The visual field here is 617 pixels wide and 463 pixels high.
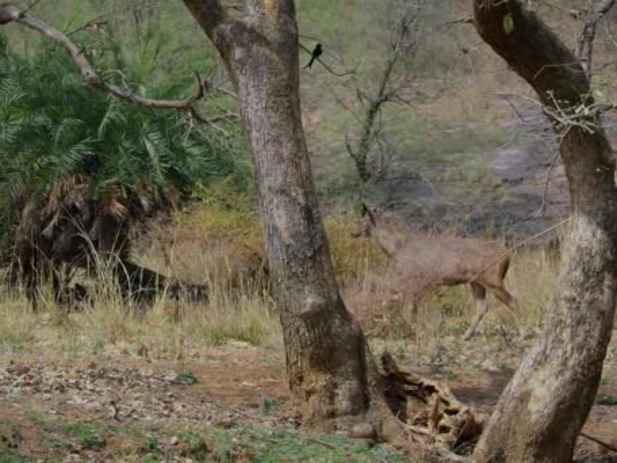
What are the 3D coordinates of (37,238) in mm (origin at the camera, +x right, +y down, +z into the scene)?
(-2763, 76, 23131)

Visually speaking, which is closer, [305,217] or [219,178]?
[305,217]

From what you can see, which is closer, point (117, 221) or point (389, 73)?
point (117, 221)

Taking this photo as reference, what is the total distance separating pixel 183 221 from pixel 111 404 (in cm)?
1048

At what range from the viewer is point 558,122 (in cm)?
1225

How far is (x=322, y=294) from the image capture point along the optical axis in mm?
12953

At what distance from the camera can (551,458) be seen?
500 inches

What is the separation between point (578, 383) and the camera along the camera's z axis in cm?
1238

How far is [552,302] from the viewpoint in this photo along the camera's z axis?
493 inches

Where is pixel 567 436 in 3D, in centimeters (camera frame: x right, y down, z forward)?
(144, 114, 1267)

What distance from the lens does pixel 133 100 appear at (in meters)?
15.3

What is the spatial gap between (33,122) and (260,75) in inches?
403

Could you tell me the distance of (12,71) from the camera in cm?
2350

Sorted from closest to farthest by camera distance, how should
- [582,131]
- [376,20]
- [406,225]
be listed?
[582,131] < [406,225] < [376,20]

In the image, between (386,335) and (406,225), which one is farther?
(406,225)

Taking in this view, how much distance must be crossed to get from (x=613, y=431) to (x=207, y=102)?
459 inches

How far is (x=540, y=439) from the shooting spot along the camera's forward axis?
12.6 m

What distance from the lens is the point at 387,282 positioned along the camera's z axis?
21940 mm

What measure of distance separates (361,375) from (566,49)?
2.52 meters

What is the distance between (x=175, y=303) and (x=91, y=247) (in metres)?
1.00

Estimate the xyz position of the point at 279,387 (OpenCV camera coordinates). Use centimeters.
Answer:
(-20, 108, 1575)

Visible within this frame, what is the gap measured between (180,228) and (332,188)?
9.83 meters

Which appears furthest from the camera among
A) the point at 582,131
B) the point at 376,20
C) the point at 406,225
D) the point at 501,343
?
the point at 376,20
